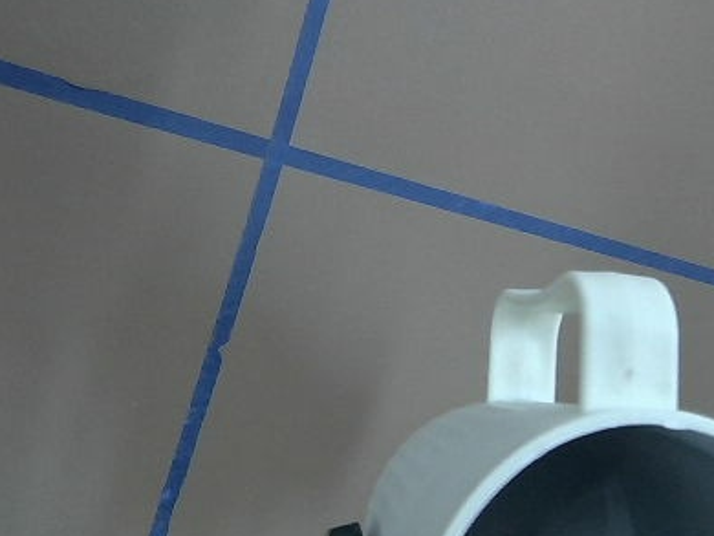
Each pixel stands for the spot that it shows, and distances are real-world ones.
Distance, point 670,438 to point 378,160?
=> Just about 25.8 centimetres.
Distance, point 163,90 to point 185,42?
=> Just about 2.3 centimetres.
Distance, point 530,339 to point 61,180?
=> Just about 24.0 centimetres.
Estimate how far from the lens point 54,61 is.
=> The depth is 36.2 centimetres.
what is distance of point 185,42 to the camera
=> About 38.1 centimetres from the camera.
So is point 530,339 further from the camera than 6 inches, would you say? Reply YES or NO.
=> YES
